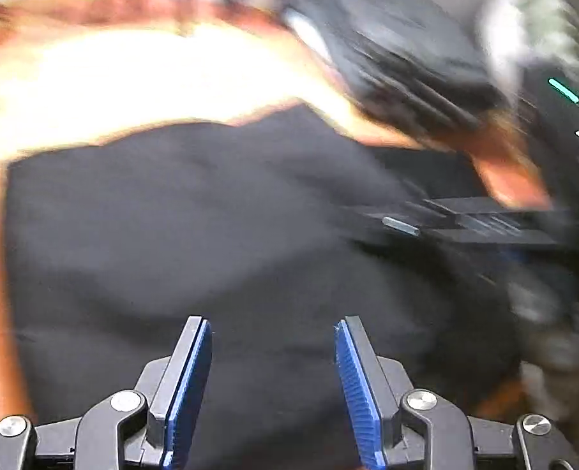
**Checking: how far is the point at (149, 143) from my camera right now? A rough figure will do. Say it as you would aloud.**
Twenty-seven centimetres

**What's the z-distance of the point at (97, 414) from the camera? A rough figure will do. Say it as you would aloud.**
Seven centimetres

**distance from camera to the point at (392, 48)? A rough figure will do. Say it as you would aloud.**
Forty-three centimetres

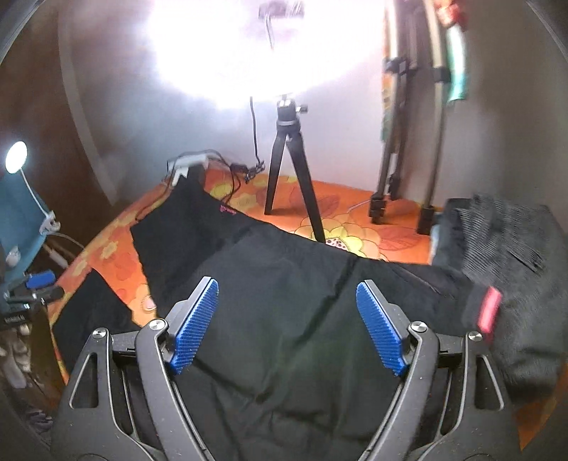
**Checking: how far is the point at (310, 345) from my camera right now? A rough figure will do. Say it as you would aloud.**
Twenty centimetres

**What's the z-distance of the point at (334, 55) from the camera? A rough figure will do. Say it as you would aloud.**
Twenty-seven centimetres

**distance from camera to the point at (205, 381)? A rough figure will do. Say it as you would aloud.**
Nineteen centimetres

